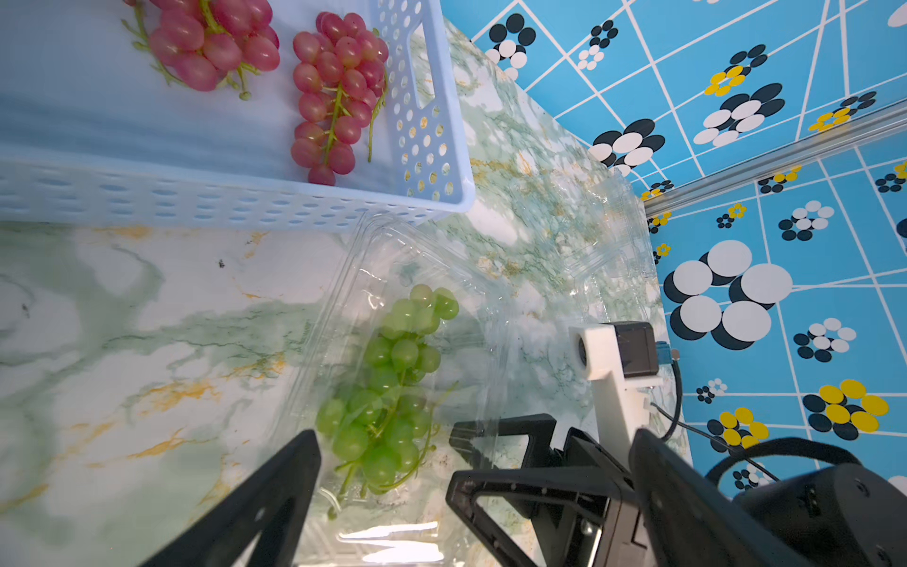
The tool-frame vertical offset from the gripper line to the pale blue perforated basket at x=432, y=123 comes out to 7.0 cm up.
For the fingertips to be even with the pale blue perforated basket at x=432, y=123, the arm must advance 20.6 cm.
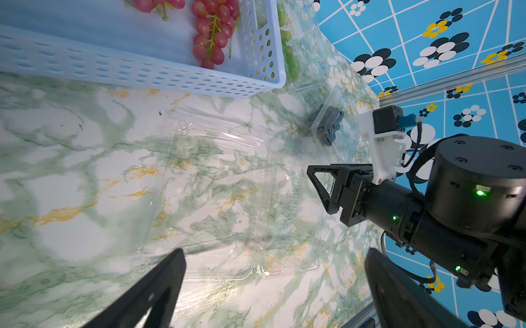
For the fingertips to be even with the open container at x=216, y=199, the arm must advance 14.6 cm.
